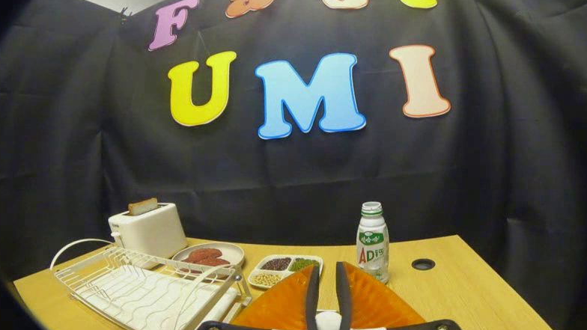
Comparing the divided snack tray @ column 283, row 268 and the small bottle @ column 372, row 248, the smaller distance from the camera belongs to the small bottle.
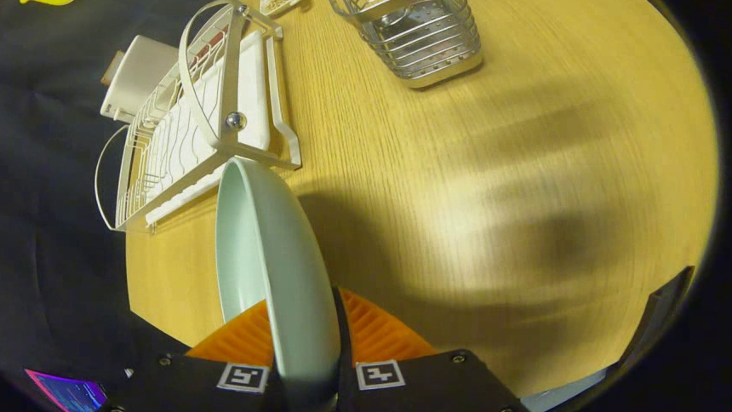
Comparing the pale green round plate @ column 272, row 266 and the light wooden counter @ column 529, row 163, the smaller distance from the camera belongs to the pale green round plate.
